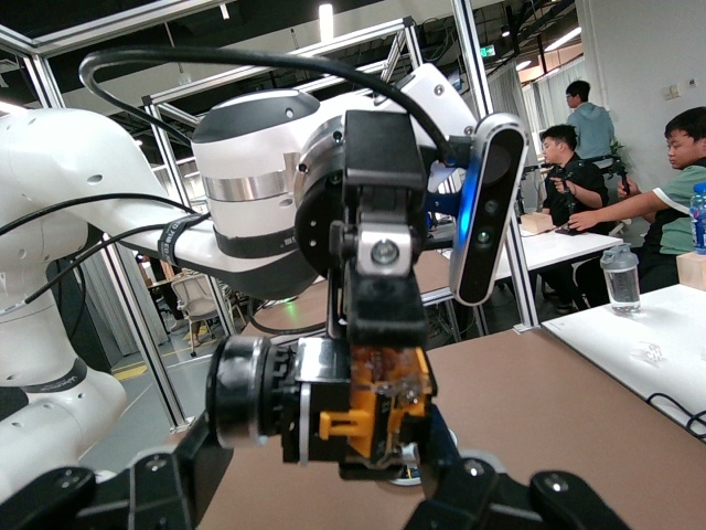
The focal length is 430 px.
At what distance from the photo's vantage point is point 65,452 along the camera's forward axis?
601 millimetres

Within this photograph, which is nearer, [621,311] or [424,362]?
[424,362]

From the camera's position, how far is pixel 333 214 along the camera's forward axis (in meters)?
0.20

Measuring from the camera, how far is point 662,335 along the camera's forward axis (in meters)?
1.07

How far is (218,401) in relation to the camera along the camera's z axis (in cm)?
12.0

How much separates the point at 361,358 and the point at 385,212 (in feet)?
0.16

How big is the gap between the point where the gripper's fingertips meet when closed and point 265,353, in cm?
4.9

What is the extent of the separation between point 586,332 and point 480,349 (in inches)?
11.52

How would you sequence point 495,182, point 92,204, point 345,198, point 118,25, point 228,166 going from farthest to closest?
point 118,25
point 92,204
point 228,166
point 495,182
point 345,198

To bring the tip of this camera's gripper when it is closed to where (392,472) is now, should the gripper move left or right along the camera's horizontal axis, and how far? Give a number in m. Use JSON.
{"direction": "right", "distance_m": 0.022}

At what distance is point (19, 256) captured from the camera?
18.30 inches

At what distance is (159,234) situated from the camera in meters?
0.39

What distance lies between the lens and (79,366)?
655mm

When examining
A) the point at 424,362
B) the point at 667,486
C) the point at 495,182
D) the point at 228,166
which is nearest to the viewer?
the point at 424,362

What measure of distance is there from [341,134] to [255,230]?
0.398 ft

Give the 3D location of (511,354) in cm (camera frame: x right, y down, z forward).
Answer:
(43.5, 24.6, 119.0)

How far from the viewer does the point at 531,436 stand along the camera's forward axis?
0.85 metres

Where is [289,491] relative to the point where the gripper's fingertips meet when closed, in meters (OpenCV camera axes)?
(-0.128, 0.412, 0.726)

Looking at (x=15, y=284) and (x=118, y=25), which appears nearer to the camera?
(x=15, y=284)

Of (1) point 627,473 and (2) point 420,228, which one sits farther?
(1) point 627,473

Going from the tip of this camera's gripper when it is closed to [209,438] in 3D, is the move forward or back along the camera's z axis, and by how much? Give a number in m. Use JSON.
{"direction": "back", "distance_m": 0.036}

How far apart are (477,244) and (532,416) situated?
2.720ft

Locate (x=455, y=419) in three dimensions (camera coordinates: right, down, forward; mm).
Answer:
(227, 348, 974)

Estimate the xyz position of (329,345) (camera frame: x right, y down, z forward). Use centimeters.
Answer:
(-0.8, 2.5, 13.6)

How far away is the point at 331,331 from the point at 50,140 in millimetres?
383

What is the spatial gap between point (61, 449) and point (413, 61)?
1.77 meters

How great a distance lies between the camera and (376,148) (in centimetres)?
15.6
